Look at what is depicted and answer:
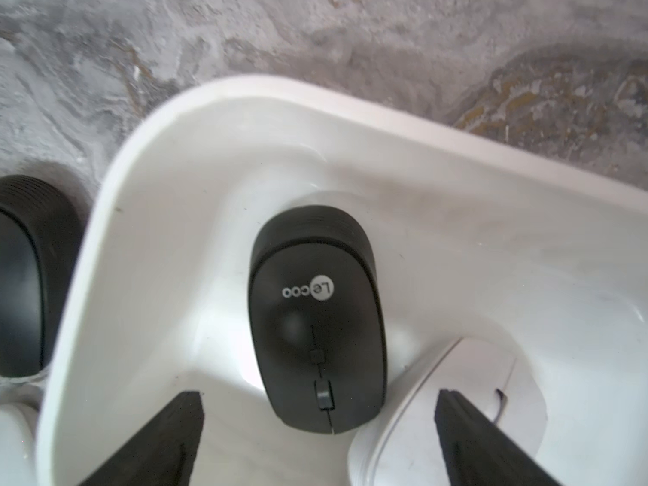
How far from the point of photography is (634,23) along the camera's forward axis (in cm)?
13.3

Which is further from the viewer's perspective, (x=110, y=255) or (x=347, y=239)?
(x=347, y=239)

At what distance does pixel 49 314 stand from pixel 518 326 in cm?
23.0

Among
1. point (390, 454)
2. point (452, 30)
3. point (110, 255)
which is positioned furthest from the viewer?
point (452, 30)

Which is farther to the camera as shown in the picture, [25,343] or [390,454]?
[25,343]

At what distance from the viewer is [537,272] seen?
0.459ft

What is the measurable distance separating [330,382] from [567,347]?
117 millimetres

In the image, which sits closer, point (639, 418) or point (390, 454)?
point (390, 454)

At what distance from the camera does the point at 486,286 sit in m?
0.142

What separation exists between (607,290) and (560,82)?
0.094 meters

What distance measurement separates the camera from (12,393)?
168 millimetres

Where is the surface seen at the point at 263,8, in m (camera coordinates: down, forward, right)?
(-0.112, 0.146, -0.031)

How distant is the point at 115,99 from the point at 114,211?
104 millimetres

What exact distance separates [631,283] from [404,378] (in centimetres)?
11.5

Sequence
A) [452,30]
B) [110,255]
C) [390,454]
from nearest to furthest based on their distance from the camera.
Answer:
1. [110,255]
2. [390,454]
3. [452,30]

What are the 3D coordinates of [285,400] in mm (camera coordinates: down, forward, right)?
(63, 123, -17)

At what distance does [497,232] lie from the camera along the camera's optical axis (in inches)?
5.52

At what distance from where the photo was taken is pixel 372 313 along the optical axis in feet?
0.382

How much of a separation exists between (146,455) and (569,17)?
22.2 cm

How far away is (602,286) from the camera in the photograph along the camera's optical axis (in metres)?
0.138

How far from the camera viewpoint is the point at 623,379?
13.9cm

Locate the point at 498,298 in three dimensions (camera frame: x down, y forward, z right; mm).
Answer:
(25, 142, 85)

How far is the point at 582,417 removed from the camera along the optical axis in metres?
0.142
